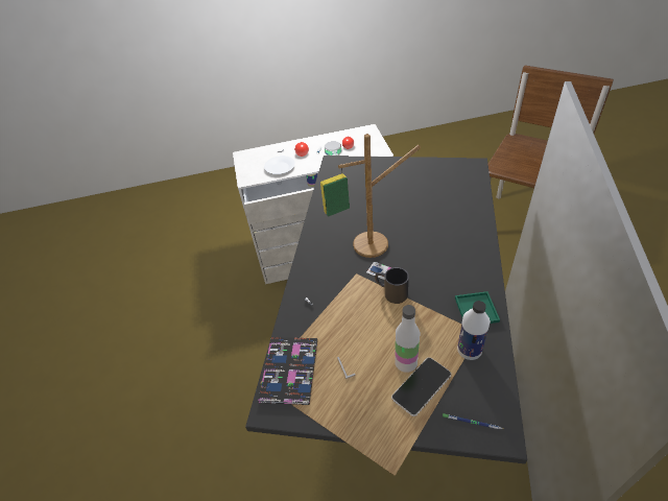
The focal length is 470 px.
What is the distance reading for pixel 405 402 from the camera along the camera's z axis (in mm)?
1162

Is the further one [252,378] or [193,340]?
[193,340]

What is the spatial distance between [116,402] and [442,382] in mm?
1665

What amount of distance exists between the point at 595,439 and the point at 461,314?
457 millimetres

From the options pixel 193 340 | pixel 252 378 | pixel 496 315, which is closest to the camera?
pixel 496 315

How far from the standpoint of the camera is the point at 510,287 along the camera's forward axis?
229.7cm

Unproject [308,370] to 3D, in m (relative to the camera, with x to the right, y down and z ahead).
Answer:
(-0.068, 0.320, 1.244)

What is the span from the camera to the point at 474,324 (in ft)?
3.74

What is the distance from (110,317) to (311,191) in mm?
1356

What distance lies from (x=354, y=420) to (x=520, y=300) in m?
1.24

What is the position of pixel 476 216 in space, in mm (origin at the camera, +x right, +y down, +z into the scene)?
(499, -119, 1630)

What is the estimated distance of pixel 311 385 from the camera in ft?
3.99

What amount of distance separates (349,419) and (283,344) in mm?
282

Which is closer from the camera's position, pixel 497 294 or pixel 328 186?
pixel 328 186

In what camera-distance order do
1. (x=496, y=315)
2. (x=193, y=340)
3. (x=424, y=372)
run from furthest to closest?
(x=193, y=340) > (x=496, y=315) > (x=424, y=372)

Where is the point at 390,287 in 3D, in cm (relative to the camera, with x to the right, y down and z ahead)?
(16.4, 10.7, 134.5)

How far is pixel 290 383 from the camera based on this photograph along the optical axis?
4.004 feet

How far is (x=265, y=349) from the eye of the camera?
7.584 feet

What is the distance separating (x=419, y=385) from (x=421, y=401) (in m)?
0.04

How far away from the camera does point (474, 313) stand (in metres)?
1.14

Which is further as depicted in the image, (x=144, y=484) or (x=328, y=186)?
(x=144, y=484)

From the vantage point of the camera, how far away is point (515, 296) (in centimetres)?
219.7

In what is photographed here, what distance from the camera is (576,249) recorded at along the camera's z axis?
1.42 metres
